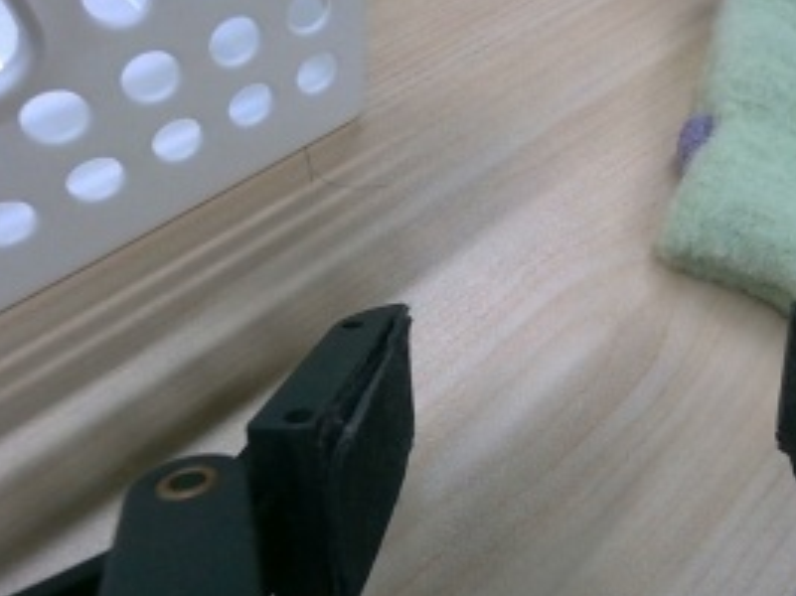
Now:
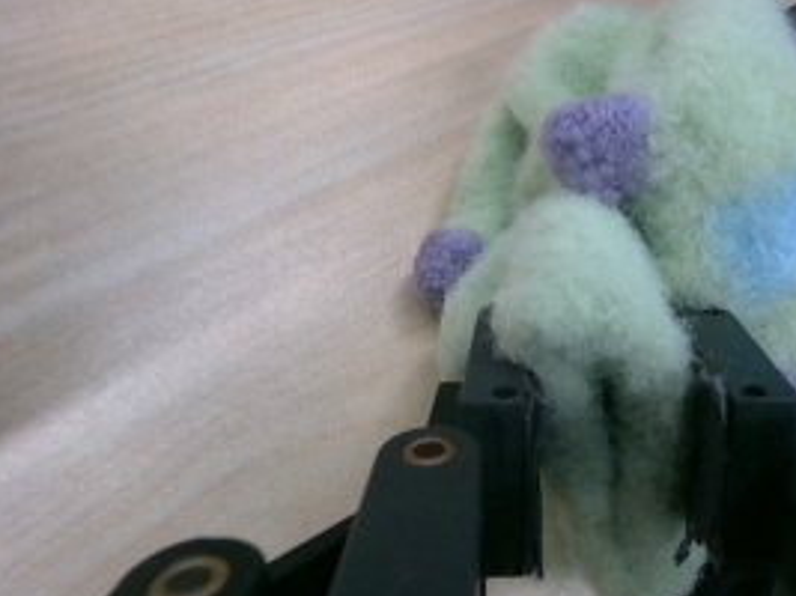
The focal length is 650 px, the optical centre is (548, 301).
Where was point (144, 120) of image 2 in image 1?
[461, 81]
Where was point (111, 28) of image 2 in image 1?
[429, 28]
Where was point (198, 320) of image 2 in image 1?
[522, 199]
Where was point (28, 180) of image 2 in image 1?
[406, 126]
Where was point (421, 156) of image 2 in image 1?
[647, 77]
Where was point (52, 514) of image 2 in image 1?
[465, 315]
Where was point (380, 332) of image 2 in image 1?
[644, 199]
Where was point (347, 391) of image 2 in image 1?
[629, 239]
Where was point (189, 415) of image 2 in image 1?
[530, 257]
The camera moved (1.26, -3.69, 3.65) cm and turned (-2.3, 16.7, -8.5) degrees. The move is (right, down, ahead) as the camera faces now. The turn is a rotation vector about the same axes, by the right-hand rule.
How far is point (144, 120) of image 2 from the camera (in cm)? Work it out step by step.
Match in image 1: (461, 81)
Lens distortion: small
Without the rotation = (461, 81) rotated by (2.3, -16.7, 8.5) degrees = (292, 6)
Disparity in x = 292 - 144 = 148 px
Pixels from centre = 292 - 548 = -256 px
Depth = (focal length * move right - pixels from centre * move ahead) / disparity = (650 * 1.26 - (-256) * 3.65) / 148 = (819 - (-934.4)) / 148 = 1753.4 / 148 = 11.8 cm
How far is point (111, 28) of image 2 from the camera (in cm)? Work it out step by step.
Match in image 1: (429, 28)
Lens distortion: small
Without the rotation = (429, 28) rotated by (2.3, -16.7, 8.5) degrees = (263, -63)
Disparity in x = 263 - 111 = 152 px
Pixels from centre = 263 - 548 = -285 px
Depth = (focal length * move right - pixels from centre * move ahead) / disparity = (650 * 1.26 - (-285) * 3.65) / 152 = (819 - (-1040.25)) / 152 = 1859.25 / 152 = 12.2 cm
